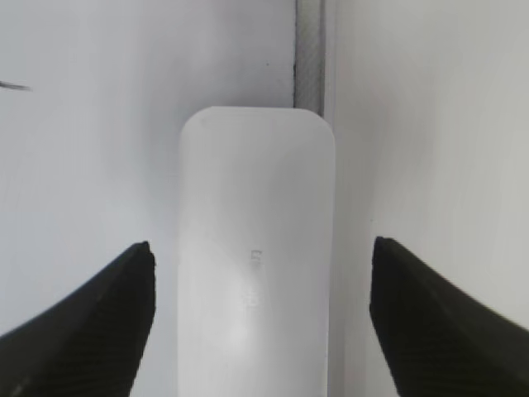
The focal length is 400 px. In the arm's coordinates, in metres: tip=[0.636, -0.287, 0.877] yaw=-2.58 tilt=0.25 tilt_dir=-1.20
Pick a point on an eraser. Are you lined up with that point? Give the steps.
Eraser: pixel (257, 216)
Going straight down, the gripper lands at: (255, 226)
Gap right in the picture ≈ 0.001 m
Gap up in the picture ≈ 0.004 m
Picture right, in the arm's axes = (cos(yaw), sin(yaw)) = (cos(-2.58), sin(-2.58)) = (-0.846, -0.533)
Picture up, in the arm's axes = (-sin(yaw), cos(yaw)) = (0.533, -0.846)
Move = gap right · picture right + gap up · picture up = 0.001 · (-0.846, -0.533) + 0.004 · (0.533, -0.846) = (0.001, -0.004) m
New position = tip + move = (0.636, -0.287) + (0.001, -0.004) = (0.637, -0.291) m
Distance to move = √(0.001² + (-0.004)²) = 0.004 m
Lined up (within 0.02 m)? 0.004 < 0.02, so yes
